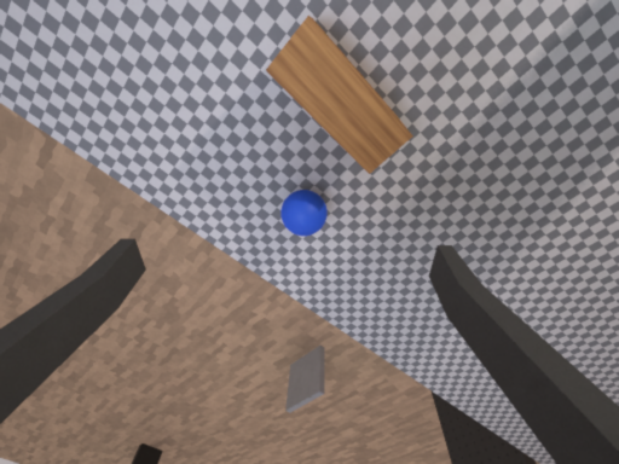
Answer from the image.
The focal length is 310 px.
Which one's further back, the block at <337, 96> or the surface at <189, 177>? Answer in a sentence. -> The more distant is the surface at <189, 177>.
Between the ball at <304, 213> and the surface at <115, 386>, how much farther out is the latter? Answer in a sentence. -> The surface at <115, 386> is 194.1 cm farther back.
Compute the depth of the surface at <337, 108> in camera coordinates. Answer in a sentence. -> Its depth is about 19.1 cm.
When you look at this photo, can you tell me which of the two, the surface at <343, 257> or the surface at <21, 264>, is positioned farther away from the camera that took it? Tell me briefly. -> The surface at <21, 264>.
